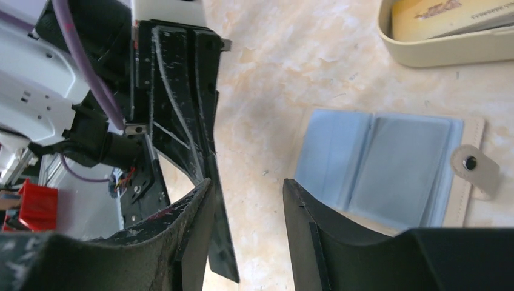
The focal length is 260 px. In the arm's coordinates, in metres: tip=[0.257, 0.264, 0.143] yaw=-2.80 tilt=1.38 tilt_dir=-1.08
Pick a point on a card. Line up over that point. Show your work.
Card: pixel (397, 167)
Going straight down, the gripper lands at: (336, 219)
Error right in the image ~ 0.062 m
Error up in the image ~ 0.034 m
Image right, in the arm's axes = (cos(yaw), sin(yaw)) = (cos(-2.80), sin(-2.80)) = (-0.942, -0.335)
Image up, in the arm's axes = (-sin(yaw), cos(yaw)) = (0.335, -0.942)
Move = error right * image right + error up * image up = 0.062 * (-0.942, -0.335) + 0.034 * (0.335, -0.942) = (-0.047, -0.053) m
New position = tip + move = (0.257, 0.264) + (-0.047, -0.053) = (0.210, 0.211) m
Length of the move = sqrt((-0.047)**2 + (-0.053)**2) = 0.071 m
Lined up to begin with (within 0.02 m)? 0.071 >= 0.02, so no
